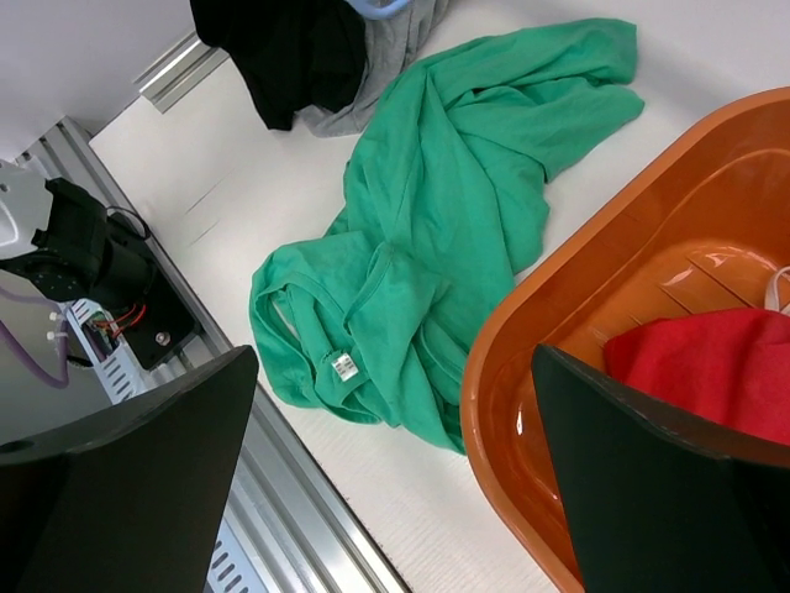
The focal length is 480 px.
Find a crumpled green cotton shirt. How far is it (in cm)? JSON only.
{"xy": [444, 222], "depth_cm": 41.1}
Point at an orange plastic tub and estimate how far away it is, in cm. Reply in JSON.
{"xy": [556, 309], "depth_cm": 29.2}
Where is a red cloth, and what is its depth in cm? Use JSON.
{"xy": [704, 371], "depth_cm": 26.3}
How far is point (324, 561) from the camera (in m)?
0.38
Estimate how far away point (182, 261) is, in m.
0.52
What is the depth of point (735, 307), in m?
0.35
